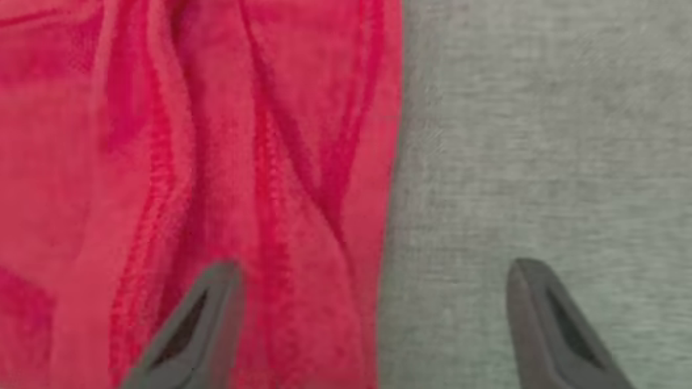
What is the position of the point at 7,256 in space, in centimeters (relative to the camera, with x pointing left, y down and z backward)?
(7.6, 1.4, -14.6)

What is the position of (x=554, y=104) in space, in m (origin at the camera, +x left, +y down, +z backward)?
(-0.047, -0.021, -0.146)

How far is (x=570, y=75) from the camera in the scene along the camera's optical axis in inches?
5.80

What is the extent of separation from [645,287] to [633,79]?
4.7 cm

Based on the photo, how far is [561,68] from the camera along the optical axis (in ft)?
0.487

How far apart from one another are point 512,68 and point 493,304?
0.182 ft

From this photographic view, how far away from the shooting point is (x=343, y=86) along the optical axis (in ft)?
0.480

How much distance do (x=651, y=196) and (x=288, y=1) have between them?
0.305 feet

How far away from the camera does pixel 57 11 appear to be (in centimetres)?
15.4

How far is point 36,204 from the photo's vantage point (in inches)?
5.87

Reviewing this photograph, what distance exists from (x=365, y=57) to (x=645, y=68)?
0.064 meters

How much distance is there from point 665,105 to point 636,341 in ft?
0.172

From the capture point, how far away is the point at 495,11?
0.157 m

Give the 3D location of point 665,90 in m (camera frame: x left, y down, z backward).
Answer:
(-0.071, -0.023, -0.142)

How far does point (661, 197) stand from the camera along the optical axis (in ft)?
0.442

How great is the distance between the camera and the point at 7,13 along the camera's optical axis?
0.156 metres

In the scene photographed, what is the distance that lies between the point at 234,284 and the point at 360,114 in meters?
0.057

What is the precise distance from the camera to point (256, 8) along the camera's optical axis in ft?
0.500
